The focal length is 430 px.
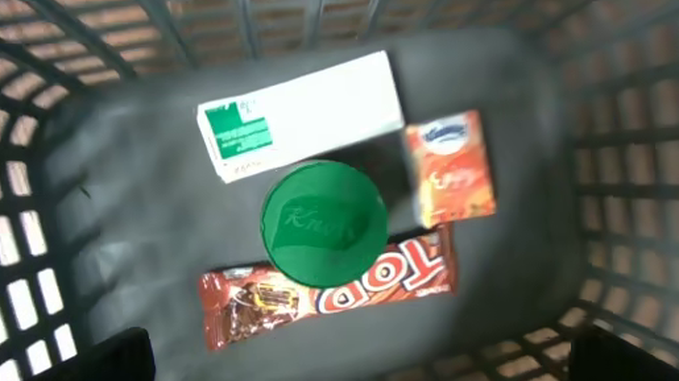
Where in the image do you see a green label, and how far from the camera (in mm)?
(241, 135), 270 mm

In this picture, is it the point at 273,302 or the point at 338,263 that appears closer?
the point at 338,263

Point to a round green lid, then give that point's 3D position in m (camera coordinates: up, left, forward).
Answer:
(322, 223), at (-0.016, 0.008, 0.211)

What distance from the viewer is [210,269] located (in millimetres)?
290

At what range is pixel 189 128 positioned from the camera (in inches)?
11.06

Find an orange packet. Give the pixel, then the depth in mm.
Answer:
(450, 168), 283 mm

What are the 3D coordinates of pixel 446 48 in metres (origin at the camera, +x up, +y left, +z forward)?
(0.098, -0.074, 0.293)

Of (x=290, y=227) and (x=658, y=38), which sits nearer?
(x=290, y=227)

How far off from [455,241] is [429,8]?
0.166 meters

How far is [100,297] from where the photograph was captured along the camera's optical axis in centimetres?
27.9

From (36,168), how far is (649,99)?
1.224ft

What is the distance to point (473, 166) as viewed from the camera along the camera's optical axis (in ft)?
0.935

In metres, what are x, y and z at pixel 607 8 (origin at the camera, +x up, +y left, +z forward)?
(0.104, -0.152, 0.235)

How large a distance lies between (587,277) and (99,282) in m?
0.345

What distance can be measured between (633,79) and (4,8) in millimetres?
321

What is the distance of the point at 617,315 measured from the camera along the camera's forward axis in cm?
28.5

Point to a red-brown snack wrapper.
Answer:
(332,288)

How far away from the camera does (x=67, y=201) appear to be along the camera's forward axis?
0.273m

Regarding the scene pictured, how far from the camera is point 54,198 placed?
271 millimetres

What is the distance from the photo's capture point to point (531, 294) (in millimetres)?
320

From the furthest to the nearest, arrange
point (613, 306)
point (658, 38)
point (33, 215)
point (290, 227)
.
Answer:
point (613, 306) > point (33, 215) > point (658, 38) > point (290, 227)
